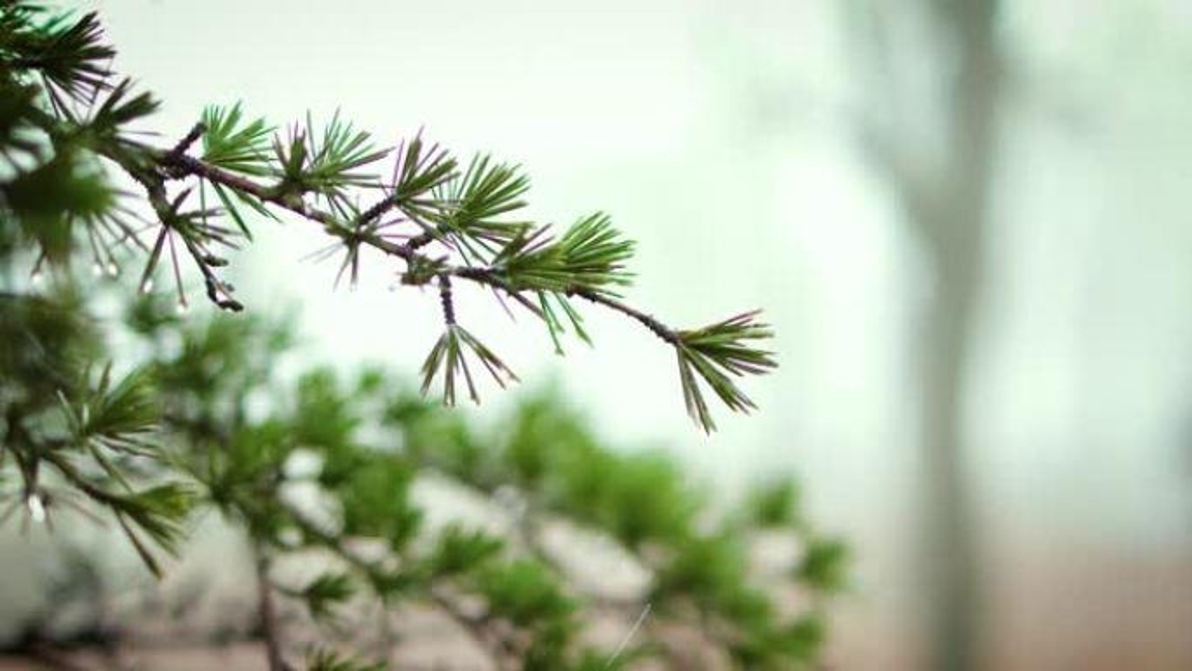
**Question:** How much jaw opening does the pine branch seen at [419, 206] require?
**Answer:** 5.1 cm.

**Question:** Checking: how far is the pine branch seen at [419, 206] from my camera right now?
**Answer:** 37.1 cm.

